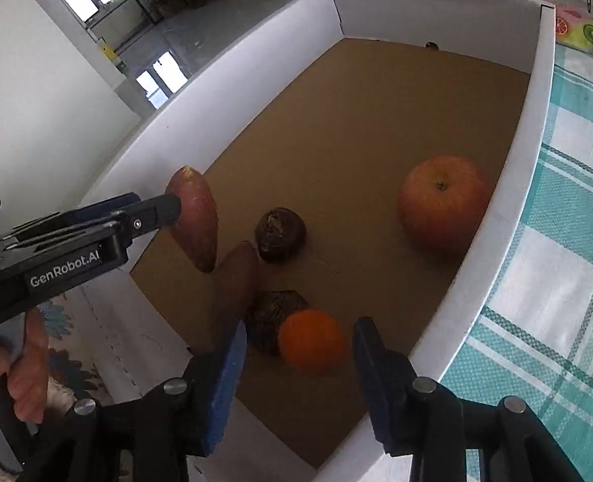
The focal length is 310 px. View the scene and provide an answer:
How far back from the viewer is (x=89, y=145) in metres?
1.524

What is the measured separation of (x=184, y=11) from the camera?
133.87 inches

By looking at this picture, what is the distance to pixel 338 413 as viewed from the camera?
0.592 feet

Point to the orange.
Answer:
(312, 338)

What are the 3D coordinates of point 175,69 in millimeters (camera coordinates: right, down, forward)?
(-1008, -1438, 2194)

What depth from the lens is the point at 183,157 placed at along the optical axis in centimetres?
30.6

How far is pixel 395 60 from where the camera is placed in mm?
326

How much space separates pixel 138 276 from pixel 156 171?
11.1cm

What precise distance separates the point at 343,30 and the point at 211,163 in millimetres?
280

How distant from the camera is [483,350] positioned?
0.562ft

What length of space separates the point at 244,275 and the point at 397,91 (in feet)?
0.811

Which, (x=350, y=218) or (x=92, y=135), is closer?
(x=350, y=218)

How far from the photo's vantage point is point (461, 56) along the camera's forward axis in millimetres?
295

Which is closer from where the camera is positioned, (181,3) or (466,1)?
(466,1)

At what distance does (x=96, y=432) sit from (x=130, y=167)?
0.866ft

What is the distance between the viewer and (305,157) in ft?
0.965

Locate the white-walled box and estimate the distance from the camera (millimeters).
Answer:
[541, 100], 127 millimeters

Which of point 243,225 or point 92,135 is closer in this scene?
point 243,225

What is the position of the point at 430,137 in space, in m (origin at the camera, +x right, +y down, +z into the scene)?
(0.121, -0.094, 0.255)

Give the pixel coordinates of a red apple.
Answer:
(443, 202)
